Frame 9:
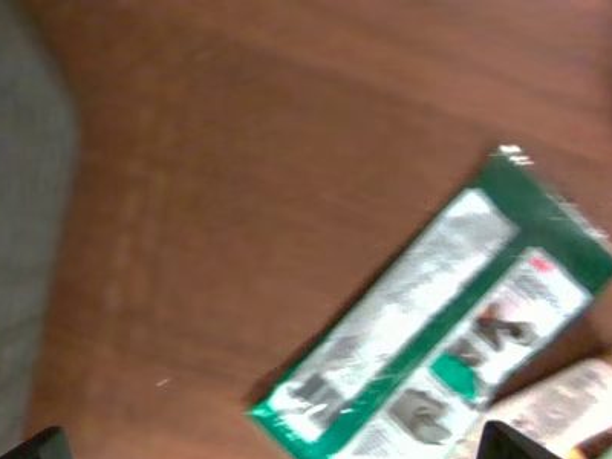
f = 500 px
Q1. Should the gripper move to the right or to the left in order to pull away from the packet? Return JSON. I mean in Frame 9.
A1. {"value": "left"}

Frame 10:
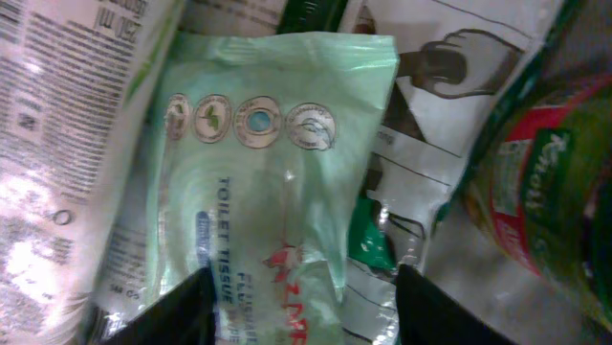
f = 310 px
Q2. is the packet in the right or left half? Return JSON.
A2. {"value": "left"}

